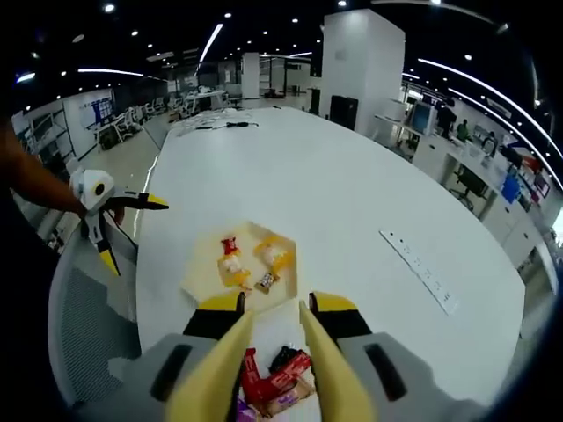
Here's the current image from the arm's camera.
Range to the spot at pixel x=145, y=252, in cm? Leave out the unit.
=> 34.5
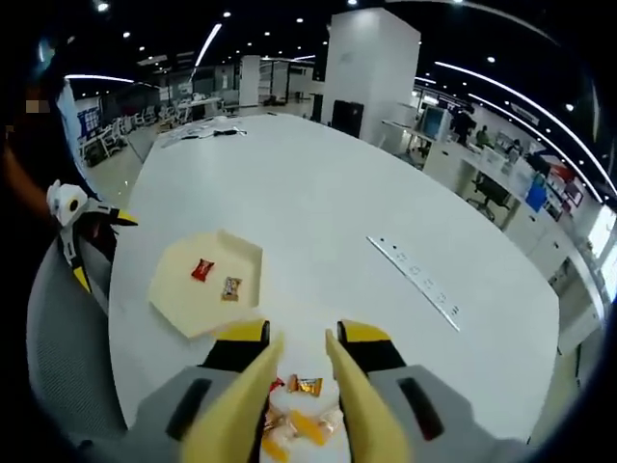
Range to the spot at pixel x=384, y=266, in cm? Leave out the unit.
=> 39.0
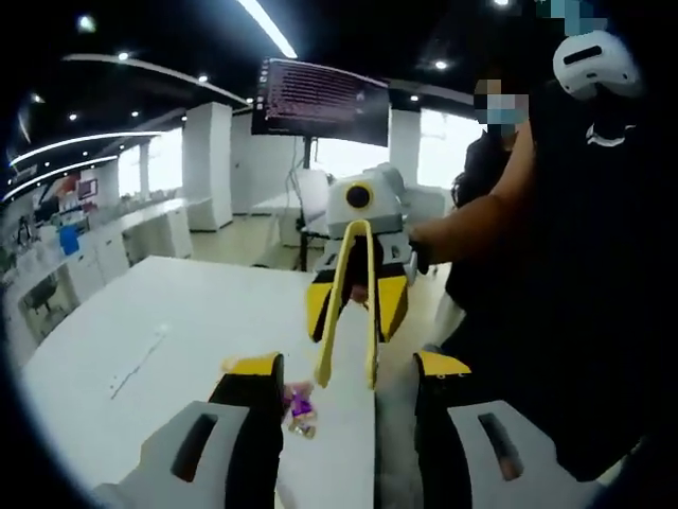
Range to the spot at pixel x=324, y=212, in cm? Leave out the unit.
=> 105.9
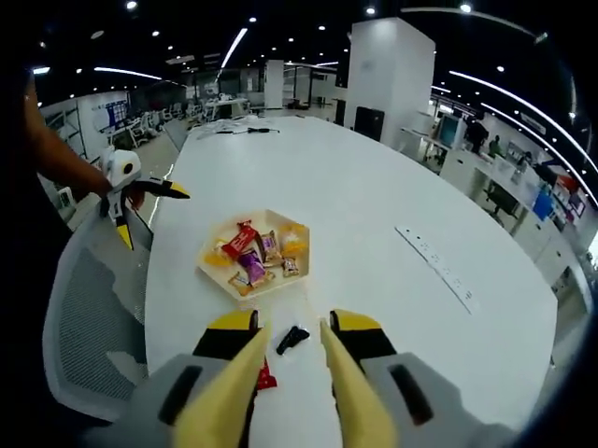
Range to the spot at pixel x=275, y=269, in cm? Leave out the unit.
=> 34.3
